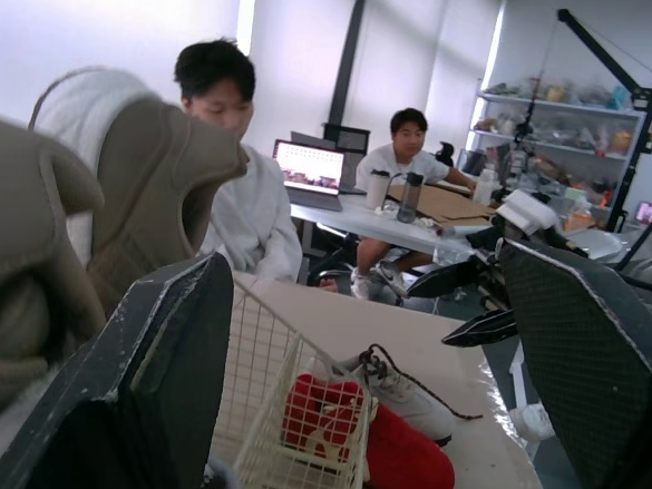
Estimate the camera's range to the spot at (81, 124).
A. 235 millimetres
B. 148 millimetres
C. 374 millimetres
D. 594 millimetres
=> A
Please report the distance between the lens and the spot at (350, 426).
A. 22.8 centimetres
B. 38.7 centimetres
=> B
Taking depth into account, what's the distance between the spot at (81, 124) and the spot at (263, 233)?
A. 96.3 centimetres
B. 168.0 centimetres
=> A
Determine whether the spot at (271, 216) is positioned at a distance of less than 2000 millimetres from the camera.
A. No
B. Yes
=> B
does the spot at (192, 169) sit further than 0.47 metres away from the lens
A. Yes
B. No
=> B
